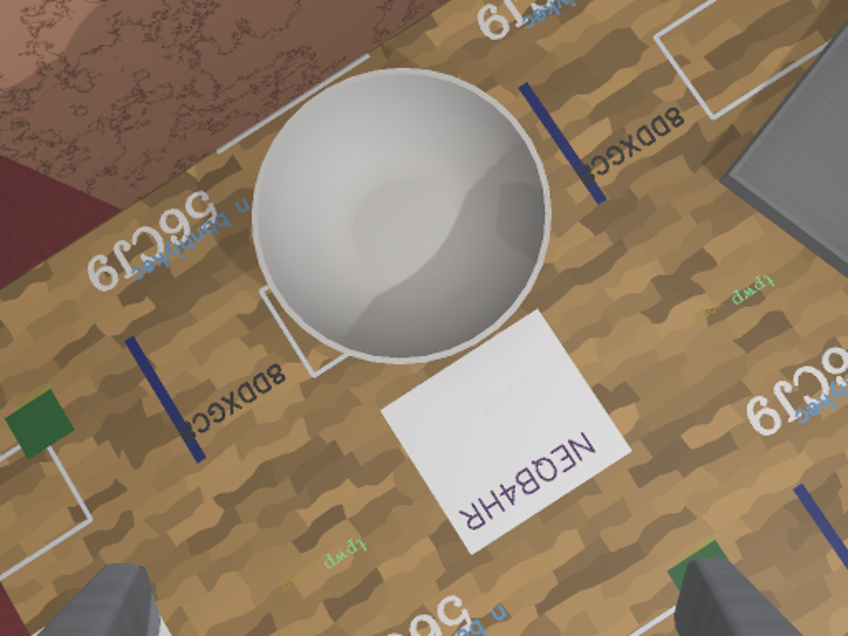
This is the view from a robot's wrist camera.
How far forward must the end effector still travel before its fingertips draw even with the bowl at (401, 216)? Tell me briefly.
It's 254 mm.
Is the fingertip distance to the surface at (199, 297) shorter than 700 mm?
Yes.
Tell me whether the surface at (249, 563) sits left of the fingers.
Yes.
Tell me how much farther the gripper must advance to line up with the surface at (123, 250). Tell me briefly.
Still 256 mm.
